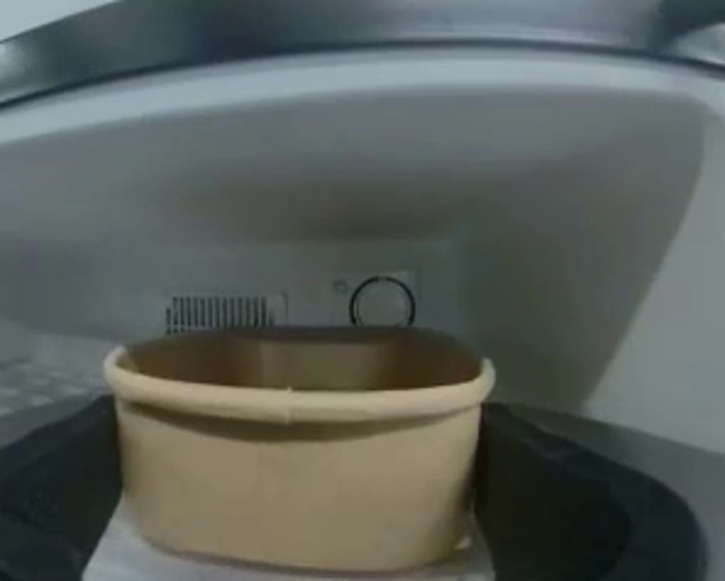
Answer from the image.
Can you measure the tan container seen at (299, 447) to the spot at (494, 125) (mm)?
74 mm

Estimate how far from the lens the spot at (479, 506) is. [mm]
82 mm

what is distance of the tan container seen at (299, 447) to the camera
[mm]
67 mm

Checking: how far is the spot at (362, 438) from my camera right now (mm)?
68 mm

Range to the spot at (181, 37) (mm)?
53 mm

